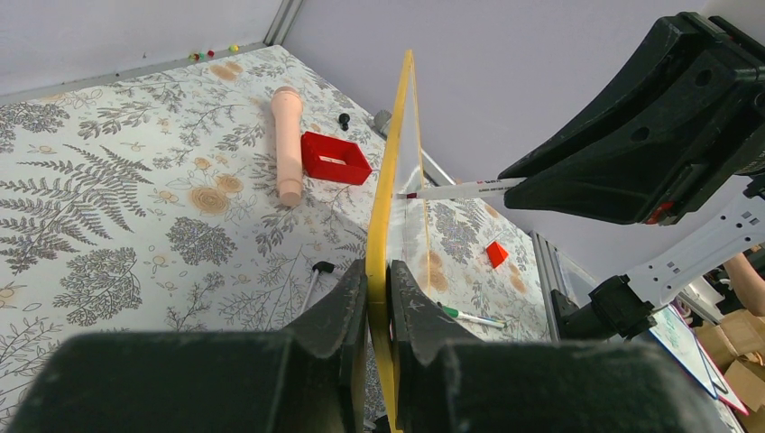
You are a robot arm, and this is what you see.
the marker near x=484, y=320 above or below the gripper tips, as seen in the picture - below
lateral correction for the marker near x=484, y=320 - right
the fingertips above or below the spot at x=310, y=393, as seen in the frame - above
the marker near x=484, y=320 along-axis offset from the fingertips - 0.16 metres
